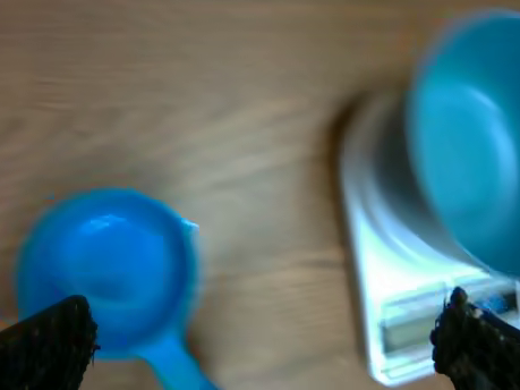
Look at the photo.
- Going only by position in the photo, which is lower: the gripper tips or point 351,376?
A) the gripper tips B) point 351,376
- B) point 351,376
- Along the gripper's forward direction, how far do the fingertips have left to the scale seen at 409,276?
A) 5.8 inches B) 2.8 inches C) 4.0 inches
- A) 5.8 inches
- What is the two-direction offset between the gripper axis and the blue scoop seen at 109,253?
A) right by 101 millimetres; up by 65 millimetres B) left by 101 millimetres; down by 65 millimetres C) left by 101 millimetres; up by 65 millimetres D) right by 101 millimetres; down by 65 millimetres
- B) left by 101 millimetres; down by 65 millimetres
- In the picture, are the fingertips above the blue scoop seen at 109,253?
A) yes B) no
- B) no
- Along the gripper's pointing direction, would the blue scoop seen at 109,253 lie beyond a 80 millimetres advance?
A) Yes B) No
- A) Yes
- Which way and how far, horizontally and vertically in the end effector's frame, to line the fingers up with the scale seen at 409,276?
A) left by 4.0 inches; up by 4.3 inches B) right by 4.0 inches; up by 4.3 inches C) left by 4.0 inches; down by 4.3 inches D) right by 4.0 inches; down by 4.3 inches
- D) right by 4.0 inches; down by 4.3 inches
